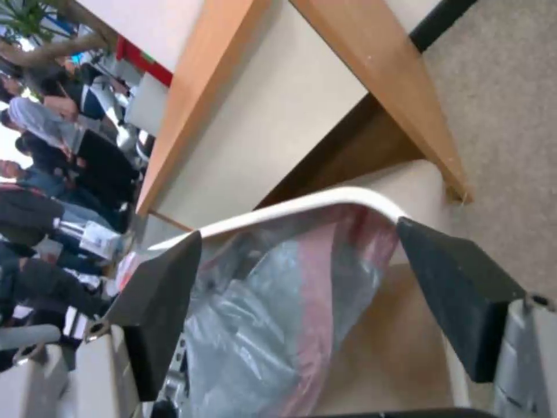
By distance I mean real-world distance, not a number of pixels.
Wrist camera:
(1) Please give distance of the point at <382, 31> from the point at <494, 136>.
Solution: Looks like 245 millimeters.
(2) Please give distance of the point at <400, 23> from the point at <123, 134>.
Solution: Looks like 1751 millimeters.
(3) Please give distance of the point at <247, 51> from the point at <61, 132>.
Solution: Looks like 2947 millimeters.
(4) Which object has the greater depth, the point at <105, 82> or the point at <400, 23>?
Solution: That's the point at <105, 82>.
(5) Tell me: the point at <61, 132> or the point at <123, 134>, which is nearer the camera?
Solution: The point at <123, 134> is closest.
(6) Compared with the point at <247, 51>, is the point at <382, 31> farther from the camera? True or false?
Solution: true
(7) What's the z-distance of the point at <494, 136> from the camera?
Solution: That's 496 millimeters.
